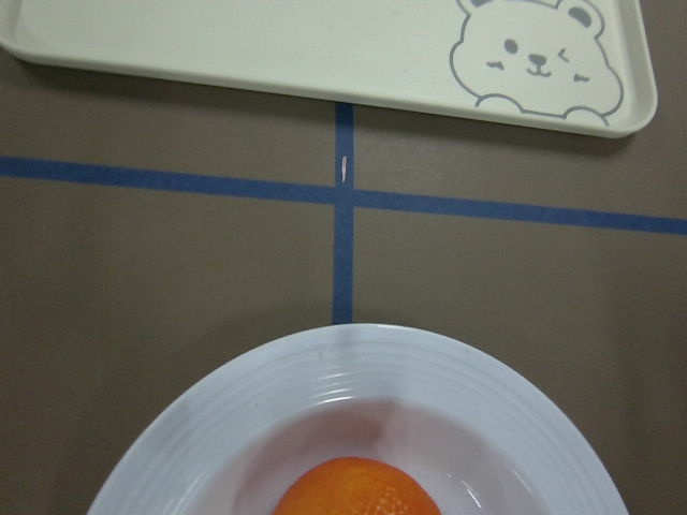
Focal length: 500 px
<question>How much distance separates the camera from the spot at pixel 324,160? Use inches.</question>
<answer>~10.4 inches</answer>
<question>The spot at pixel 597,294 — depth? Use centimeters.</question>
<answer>~26.9 centimeters</answer>
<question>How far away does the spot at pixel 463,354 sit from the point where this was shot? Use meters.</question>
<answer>~0.208 meters</answer>
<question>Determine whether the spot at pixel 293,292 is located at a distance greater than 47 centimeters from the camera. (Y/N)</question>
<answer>N</answer>
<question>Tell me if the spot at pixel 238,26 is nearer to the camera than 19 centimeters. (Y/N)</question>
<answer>N</answer>
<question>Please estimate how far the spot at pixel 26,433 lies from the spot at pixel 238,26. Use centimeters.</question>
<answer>~22.6 centimeters</answer>
